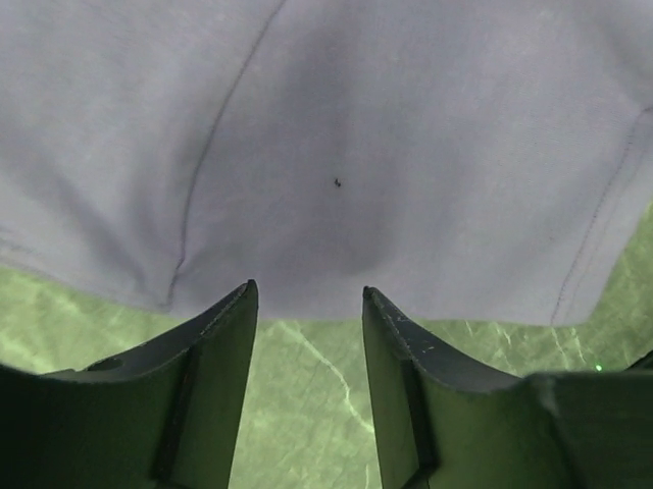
[request] Compute the depth of the lavender t-shirt at (337, 153) in camera coordinates.
[A] 40.9 cm
[B] 8.3 cm
[C] 14.1 cm
[D] 24.0 cm
[reply] C
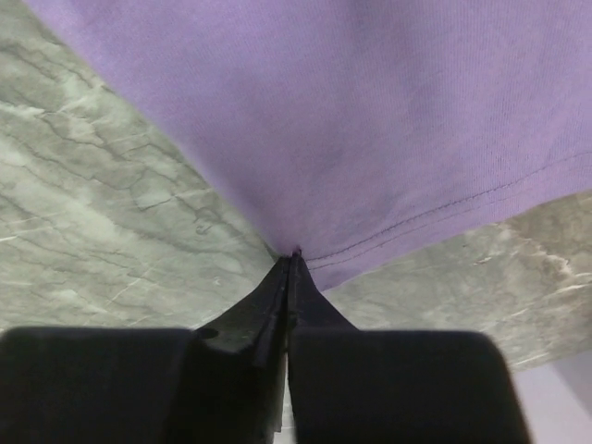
[request] Compute the depth of the spot at pixel (289, 252) in camera coordinates.
[A] 4.4 cm
[B] 7.9 cm
[C] 14.1 cm
[reply] C
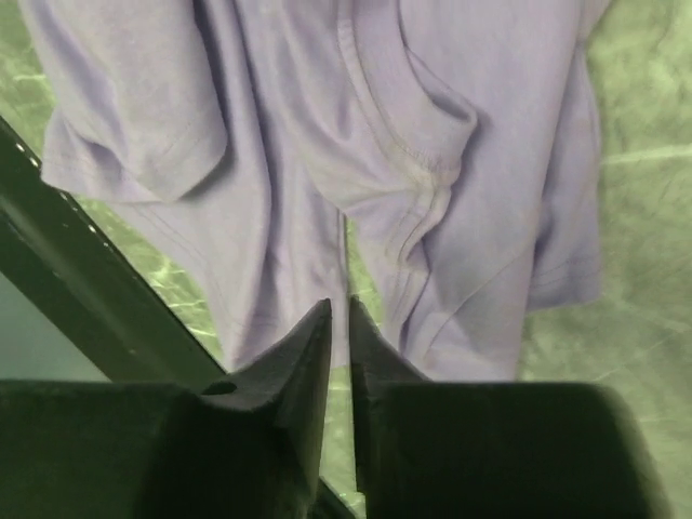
[request] Compute the depth of the spot at pixel (24, 265) in camera coordinates.
[A] 21.5 cm
[B] 31.6 cm
[C] 67.9 cm
[D] 46.3 cm
[reply] B
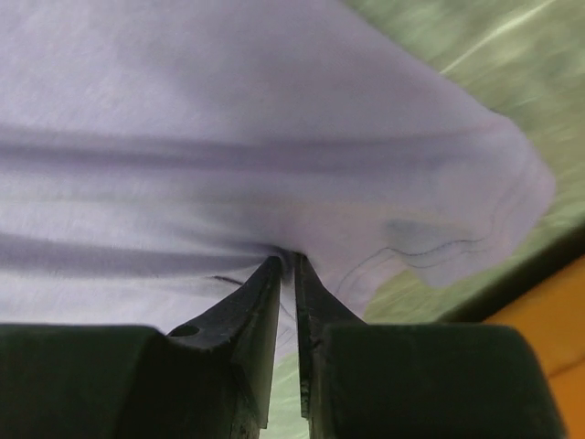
[request] Compute the depth of the lavender cloth at (228, 119) in camera coordinates.
[A] 10.5 cm
[B] 3.5 cm
[C] 6.0 cm
[reply] A
